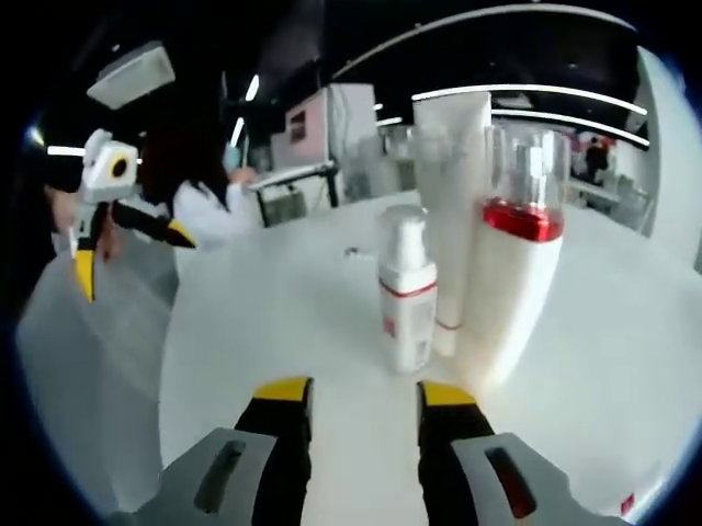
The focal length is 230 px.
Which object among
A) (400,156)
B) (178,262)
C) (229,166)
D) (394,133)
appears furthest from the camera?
(394,133)

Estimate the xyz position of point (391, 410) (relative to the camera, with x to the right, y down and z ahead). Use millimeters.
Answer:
(18, 95, 142)

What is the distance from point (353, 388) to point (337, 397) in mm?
14

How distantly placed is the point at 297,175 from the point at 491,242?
626mm

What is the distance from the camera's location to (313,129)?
630 mm

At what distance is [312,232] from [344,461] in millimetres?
443

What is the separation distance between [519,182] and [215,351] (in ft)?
0.936

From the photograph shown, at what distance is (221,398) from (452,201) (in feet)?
0.755

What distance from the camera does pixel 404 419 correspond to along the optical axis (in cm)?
13.4

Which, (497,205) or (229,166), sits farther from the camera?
(229,166)

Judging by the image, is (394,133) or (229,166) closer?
(229,166)

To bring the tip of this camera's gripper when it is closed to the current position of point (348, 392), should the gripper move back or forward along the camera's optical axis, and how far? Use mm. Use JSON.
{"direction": "forward", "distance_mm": 31}

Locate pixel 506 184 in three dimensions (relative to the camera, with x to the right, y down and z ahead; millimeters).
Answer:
(66, -42, 90)

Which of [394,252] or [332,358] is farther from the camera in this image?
[332,358]

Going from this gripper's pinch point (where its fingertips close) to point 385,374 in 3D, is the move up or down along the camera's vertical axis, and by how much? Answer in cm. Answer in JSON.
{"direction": "down", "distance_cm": 2.3}

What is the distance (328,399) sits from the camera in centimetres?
15.4

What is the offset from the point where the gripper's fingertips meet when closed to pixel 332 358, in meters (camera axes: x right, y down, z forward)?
(-0.039, 0.017, 0.061)

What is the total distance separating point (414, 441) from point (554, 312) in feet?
0.666

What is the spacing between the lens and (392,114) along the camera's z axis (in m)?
4.461

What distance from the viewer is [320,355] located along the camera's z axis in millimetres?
193

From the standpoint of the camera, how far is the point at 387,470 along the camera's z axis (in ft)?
0.337

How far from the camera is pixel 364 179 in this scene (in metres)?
3.888

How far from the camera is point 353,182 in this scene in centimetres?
406.7

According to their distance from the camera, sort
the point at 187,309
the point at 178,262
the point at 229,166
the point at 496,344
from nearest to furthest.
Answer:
the point at 496,344 → the point at 187,309 → the point at 178,262 → the point at 229,166

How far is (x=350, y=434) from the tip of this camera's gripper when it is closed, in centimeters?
5.5

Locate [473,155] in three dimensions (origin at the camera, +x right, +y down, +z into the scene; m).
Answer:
(0.056, -0.062, 0.101)

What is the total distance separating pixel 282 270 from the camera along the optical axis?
1.134ft
